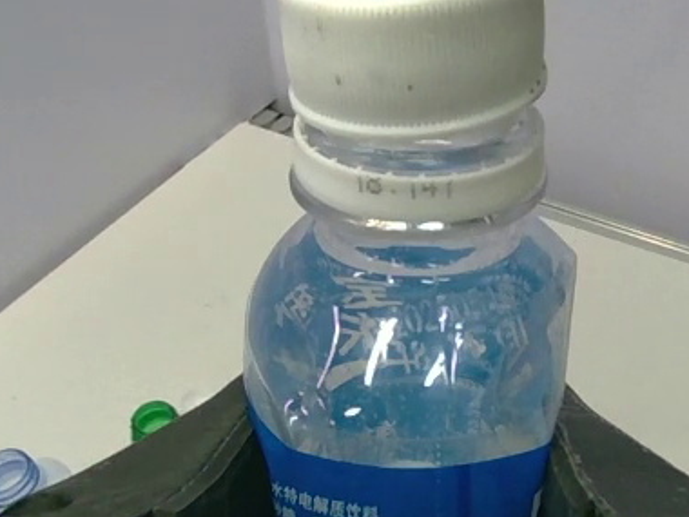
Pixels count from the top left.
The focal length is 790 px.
[request] Next: the point at x=461, y=458 or the point at x=590, y=133, which is closer to the camera?
[reply] the point at x=461, y=458
[request] Depth check: which is nearer the camera, the point at x=133, y=49 or the point at x=591, y=358?
[reply] the point at x=591, y=358
[request] The point at x=461, y=458 is how far from the point at x=486, y=481?
[reply] 0.4 inches
[request] Report the depth value at the point at x=662, y=58.
[reply] 29.1 inches
[request] From where this photo was taken, how far away is the point at x=388, y=91?
[reply] 3.1 inches
[request] How far from the camera would you say the point at x=486, y=481 is?
[reply] 3.2 inches
[request] Checking: how far is the point at x=591, y=358 from the point at x=388, y=91?
[reply] 25.9 inches
